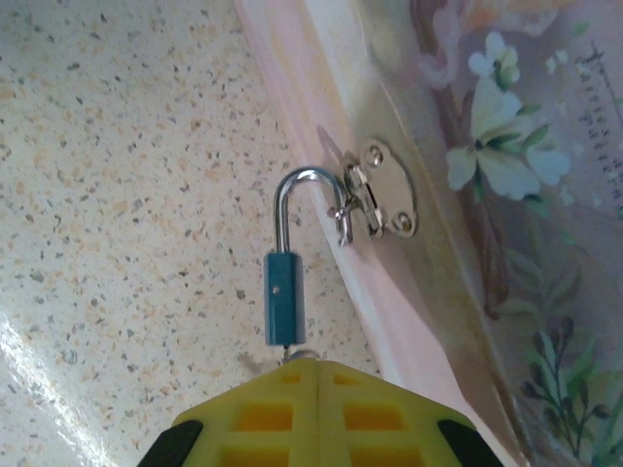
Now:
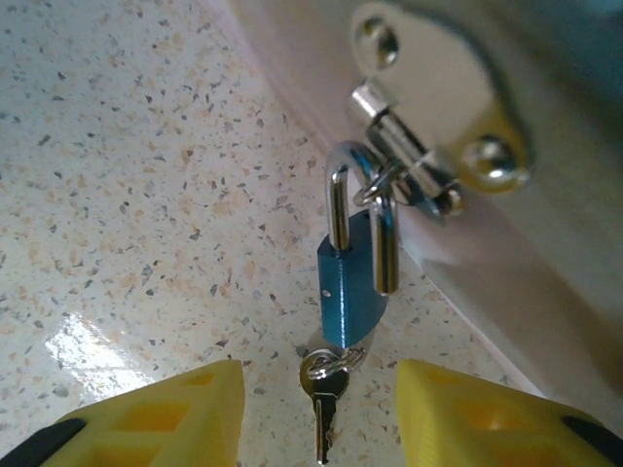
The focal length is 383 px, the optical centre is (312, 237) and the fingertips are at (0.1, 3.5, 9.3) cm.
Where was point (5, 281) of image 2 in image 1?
[5, 173]
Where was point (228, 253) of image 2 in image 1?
[206, 209]
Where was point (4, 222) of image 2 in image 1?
[16, 122]
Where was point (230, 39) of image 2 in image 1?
[253, 49]
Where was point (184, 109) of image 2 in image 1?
[202, 88]
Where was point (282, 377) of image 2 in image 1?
[222, 309]
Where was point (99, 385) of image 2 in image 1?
[73, 280]
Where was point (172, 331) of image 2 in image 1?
[146, 254]
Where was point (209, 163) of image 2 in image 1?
[211, 138]
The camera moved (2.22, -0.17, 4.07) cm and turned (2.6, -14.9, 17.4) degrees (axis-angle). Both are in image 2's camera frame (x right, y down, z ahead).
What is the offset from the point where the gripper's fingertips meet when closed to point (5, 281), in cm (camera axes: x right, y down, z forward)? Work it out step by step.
Same point in image 1: (5, 173)
Lens distortion: small
With the camera's turn undone = (5, 173) rotated by (-2.6, 14.9, -17.4) degrees = (141, 265)
Shift in x = 141 - 5 = 136 px
Pixels from centre = 141 - 312 = -171 px
Depth = (focal length · move right - pixels from centre · move ahead) / shift = (383 · 2.22 - (-171) · 4.07) / 136 = (850.26 - (-695.97)) / 136 = 1546.23 / 136 = 11.4 cm
Right of the camera ≈ -9.3 cm
Down from the camera ≈ 1.3 cm
From the fingertips = (right, down, depth) - fingertips = (-9.3, 1.3, 11.4) - (0.1, 3.5, 9.3) = (-9.4, -2.2, 2.1) cm
Would the fingertips close on that exact spot? no
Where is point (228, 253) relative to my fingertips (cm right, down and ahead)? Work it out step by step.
Same point in image 1: (206, 209)
Lens distortion: small
With the camera's turn undone = (206, 209) rotated by (-2.6, 14.9, -17.4) degrees = (306, 244)
Shift in x = 306 - 228 = 78 px
Pixels from centre = 306 - 312 = -6 px
Depth = (focal length · move right - pixels from centre · move ahead) / shift = (383 · 2.22 - (-6) · 4.07) / 78 = (850.26 - (-24.42)) / 78 = 874.68 / 78 = 11.2 cm
Right of the camera = (x - centre x) · depth / focal length = (228 - 312) · 11.2 / 383 = -2.5 cm
Down from the camera = (y - centre y) · depth / focal length = (253 - 237) · 11.2 / 383 = 0.5 cm
From the fingertips = (right, down, depth) - fingertips = (-2.5, 0.5, 11.2) - (0.1, 3.5, 9.3) = (-2.6, -3.0, 1.9) cm
Would the fingertips close on that exact spot? no
